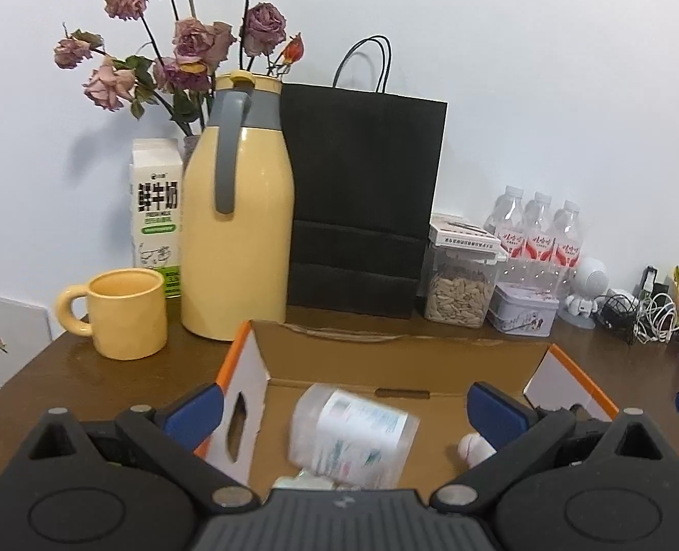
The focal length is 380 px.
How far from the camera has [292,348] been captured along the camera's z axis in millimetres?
363

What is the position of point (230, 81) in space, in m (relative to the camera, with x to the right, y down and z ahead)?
(-0.121, -0.215, 0.374)

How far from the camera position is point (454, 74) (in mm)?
571

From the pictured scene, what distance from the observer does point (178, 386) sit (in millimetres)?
347

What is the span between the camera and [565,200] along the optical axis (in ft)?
2.07

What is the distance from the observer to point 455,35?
1.793ft

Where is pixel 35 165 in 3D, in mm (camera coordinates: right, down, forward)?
(-674, -252, 624)

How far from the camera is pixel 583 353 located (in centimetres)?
51.9

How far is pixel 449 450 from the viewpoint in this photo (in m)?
0.31

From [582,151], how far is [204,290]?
0.69 m

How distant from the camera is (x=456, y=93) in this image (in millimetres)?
581

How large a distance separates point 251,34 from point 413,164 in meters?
0.28

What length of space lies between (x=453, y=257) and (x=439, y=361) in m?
0.21

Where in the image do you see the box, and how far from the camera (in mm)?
(399,352), 369 mm

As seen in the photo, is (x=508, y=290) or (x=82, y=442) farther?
(x=508, y=290)

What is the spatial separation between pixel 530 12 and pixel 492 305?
21.77 inches

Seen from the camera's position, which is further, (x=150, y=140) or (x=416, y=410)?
(x=150, y=140)

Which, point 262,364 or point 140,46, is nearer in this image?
point 262,364
